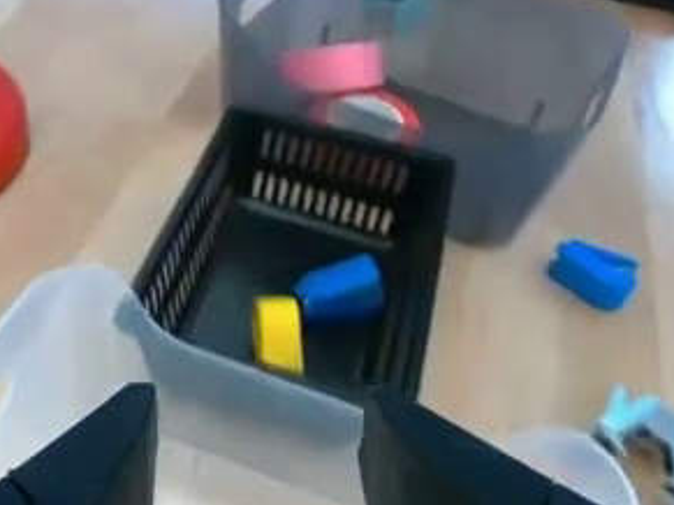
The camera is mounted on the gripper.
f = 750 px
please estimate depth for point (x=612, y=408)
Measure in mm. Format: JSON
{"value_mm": 332}
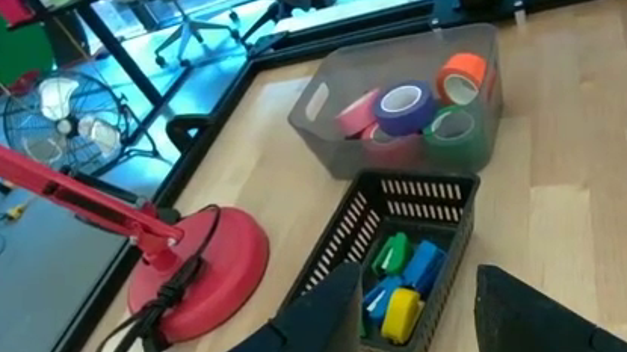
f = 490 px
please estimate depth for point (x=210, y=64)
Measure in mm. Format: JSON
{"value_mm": 3450}
